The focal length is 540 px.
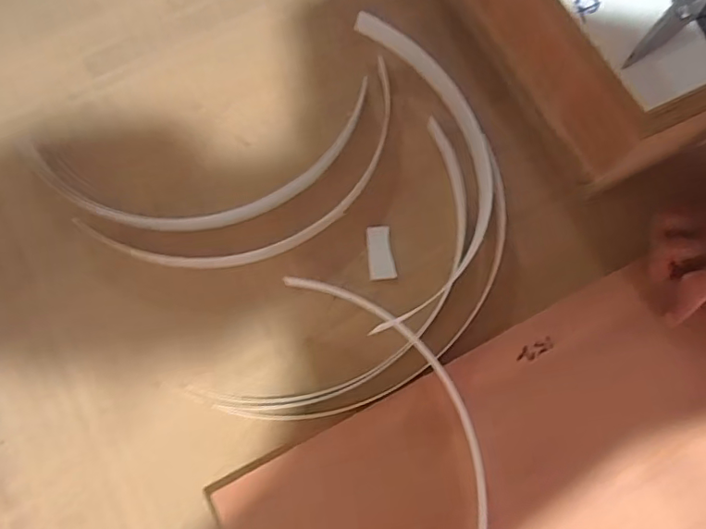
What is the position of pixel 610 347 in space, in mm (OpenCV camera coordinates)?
(208, 67, 426)

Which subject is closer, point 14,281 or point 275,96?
point 14,281

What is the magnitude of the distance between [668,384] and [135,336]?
0.44 m

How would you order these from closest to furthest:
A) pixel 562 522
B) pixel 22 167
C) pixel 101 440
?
1. pixel 562 522
2. pixel 101 440
3. pixel 22 167

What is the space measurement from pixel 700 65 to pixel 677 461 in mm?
383

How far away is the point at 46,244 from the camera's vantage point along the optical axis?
18.64 inches

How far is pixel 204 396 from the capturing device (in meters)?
0.42

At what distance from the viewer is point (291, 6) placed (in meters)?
0.56

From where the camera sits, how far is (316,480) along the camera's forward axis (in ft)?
1.33

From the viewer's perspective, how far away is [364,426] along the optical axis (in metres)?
0.42

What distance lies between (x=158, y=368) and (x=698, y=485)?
0.43m

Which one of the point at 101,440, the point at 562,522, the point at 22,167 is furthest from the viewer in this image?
the point at 22,167

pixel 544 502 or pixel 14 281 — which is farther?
pixel 14 281

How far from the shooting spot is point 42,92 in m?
0.54

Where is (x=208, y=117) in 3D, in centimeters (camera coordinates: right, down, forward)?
(-13.7, -14.0, 51.8)

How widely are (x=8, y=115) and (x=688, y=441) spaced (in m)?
0.66

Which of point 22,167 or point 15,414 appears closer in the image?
point 15,414

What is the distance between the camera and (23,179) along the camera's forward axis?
0.50 metres

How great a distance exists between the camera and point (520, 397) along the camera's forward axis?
42.0 cm

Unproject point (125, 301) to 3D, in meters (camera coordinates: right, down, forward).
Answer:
(-0.191, 0.031, 0.464)

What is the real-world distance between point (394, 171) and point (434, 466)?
25.7 centimetres

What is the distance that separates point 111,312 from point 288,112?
242 mm

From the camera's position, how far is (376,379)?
1.401 feet
